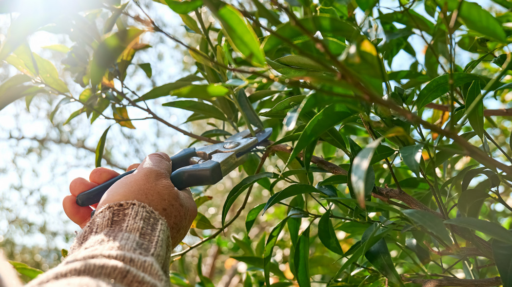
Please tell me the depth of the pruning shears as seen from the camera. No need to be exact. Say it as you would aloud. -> forty-five centimetres
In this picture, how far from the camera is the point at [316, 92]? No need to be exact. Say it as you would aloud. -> thirty centimetres
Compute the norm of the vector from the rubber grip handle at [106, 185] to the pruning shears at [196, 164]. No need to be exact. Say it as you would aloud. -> nine centimetres
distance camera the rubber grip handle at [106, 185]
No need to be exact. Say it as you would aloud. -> forty-seven centimetres
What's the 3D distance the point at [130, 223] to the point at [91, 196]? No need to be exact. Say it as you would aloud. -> thirteen centimetres
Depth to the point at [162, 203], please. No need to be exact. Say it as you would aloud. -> forty centimetres
